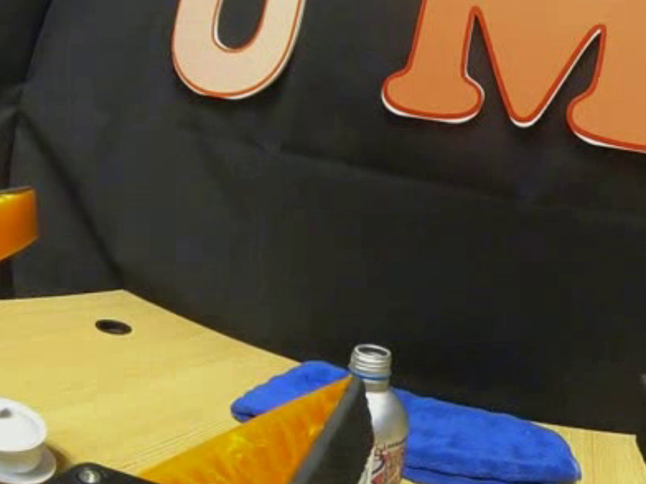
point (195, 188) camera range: 74.1 centimeters
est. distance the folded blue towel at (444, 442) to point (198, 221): 46.0 centimeters
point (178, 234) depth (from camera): 77.5 centimeters
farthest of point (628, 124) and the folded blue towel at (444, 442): the folded blue towel at (444, 442)
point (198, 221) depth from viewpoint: 74.6 centimeters
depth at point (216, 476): 10.6 centimeters
